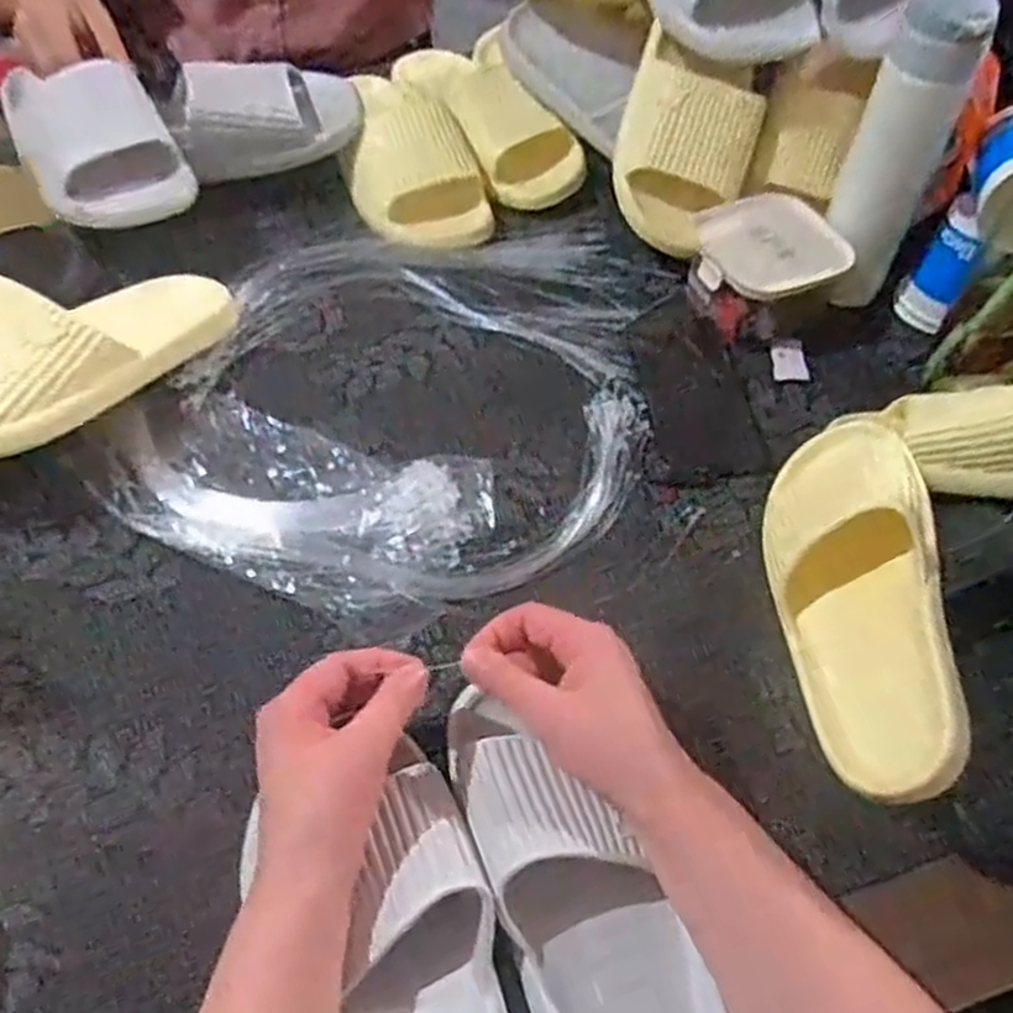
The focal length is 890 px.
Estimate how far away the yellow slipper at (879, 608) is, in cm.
53.4
